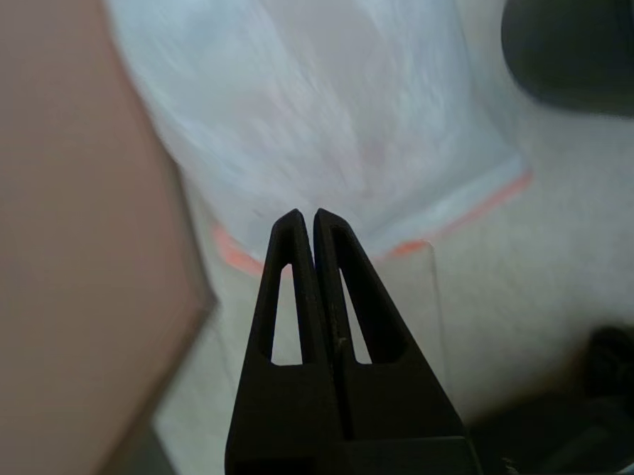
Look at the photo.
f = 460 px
I want to know how far the spot at [612, 196] is from the camera. Answer in centimetres. Round it.
Answer:
60 cm.
Measure how far the spot at [35, 59] and the spot at [350, 208] are from each other. Answer in centimetres. Round it.
Answer:
31 cm.
Please compute the straight-line distance between the spot at [612, 196] and the spot at [628, 434]. Answer in centimetres. Round it.
Answer:
30 cm.
How far is the spot at [350, 208] from where the picture was taken in centimetres? Round it.
Answer:
50 cm.
Please tell me the depth of the spot at [35, 59] as seen from the camera. Answer in centimetres. Round it.
Answer:
32 cm.
How far is it from the spot at [570, 72] over to the spot at [341, 22] in centimetres? Round it.
Answer:
21 cm.
